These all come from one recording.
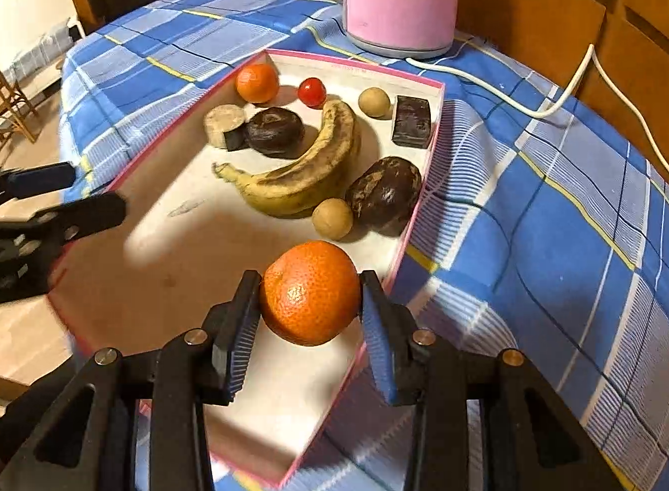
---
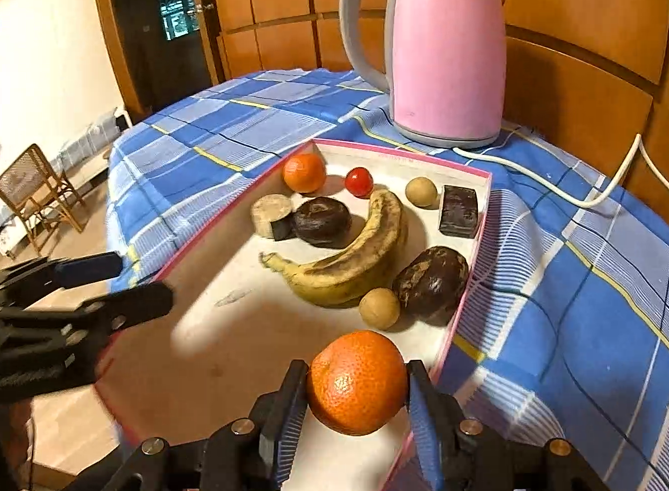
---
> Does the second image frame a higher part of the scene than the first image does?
yes
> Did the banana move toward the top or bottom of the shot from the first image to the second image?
bottom
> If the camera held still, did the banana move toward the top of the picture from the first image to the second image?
no
